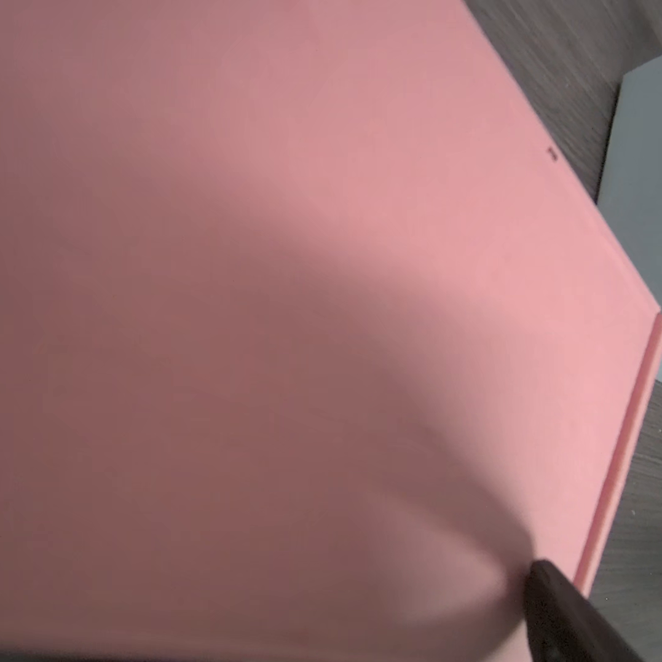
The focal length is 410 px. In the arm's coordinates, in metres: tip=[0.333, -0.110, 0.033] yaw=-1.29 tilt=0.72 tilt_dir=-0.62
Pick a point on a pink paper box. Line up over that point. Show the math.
Pink paper box: at (152, 224)
Spot straight below the gripper: (379, 590)
Gap right in the picture ≈ -0.046 m
Gap up in the picture ≈ 0.068 m
Picture right, in the arm's axes = (cos(yaw), sin(yaw)) = (cos(-1.29), sin(-1.29)) = (0.277, -0.961)
Picture up, in the arm's axes = (-sin(yaw), cos(yaw)) = (0.961, 0.277)
Move = gap right × picture right + gap up × picture up = -0.046 × (0.277, -0.961) + 0.068 × (0.961, 0.277) = (0.053, 0.063) m
New position = tip + move = (0.333, -0.110) + (0.053, 0.063) = (0.386, -0.047) m
Length of the move = √(0.053² + 0.063²) = 0.082 m
Lined up before the move (within 0.02 m)? 0.082 ≥ 0.02, so no
